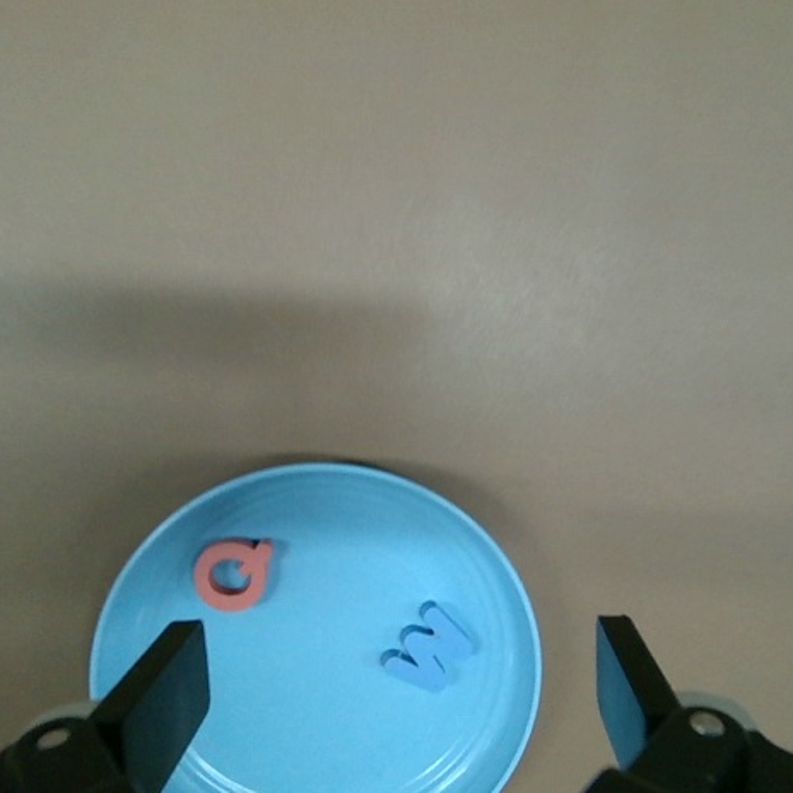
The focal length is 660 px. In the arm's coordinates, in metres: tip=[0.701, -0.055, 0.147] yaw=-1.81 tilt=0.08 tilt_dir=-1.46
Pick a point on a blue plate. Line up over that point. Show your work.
Blue plate: at (380, 672)
Spot straight below the gripper: (396, 495)
Gap right in the image: about -0.009 m
Gap up in the image: about -0.088 m
Image right, in the arm's axes = (cos(yaw), sin(yaw)) = (cos(-1.81), sin(-1.81)) = (-0.237, -0.972)
Image up, in the arm's axes = (-sin(yaw), cos(yaw)) = (0.972, -0.237)
Move = gap right * image right + gap up * image up = -0.009 * (-0.237, -0.972) + (-0.088) * (0.972, -0.237) = (-0.083, 0.030) m
New position = tip + move = (0.701, -0.055) + (-0.083, 0.030) = (0.618, -0.025) m
Length of the move = sqrt((-0.083)^2 + 0.030^2) = 0.088 m
Lined up to begin with (within 0.02 m)? 0.088 >= 0.02, so no
